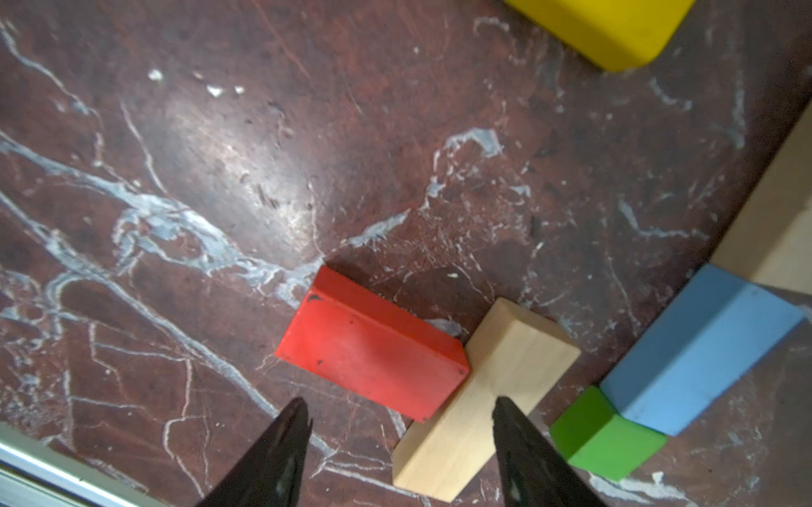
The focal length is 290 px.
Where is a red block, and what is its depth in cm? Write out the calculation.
Pixel: (356, 340)
Endpoints: (298, 310), (451, 393)
Size in pixels = √((451 - 298)² + (393 - 310)²) = 174 px
Physical size ≈ 6.0 cm
Depth = focal length × physical size / size in pixels = 290 × 6.0 / 174 = 10.0 cm
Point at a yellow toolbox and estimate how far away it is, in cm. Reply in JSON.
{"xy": [621, 32], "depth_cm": 6.3}
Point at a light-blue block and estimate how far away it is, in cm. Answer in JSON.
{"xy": [723, 323], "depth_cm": 9.4}
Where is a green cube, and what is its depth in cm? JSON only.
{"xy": [604, 444], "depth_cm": 11.5}
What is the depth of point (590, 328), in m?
0.113
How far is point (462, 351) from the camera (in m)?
0.105
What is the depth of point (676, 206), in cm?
9.5
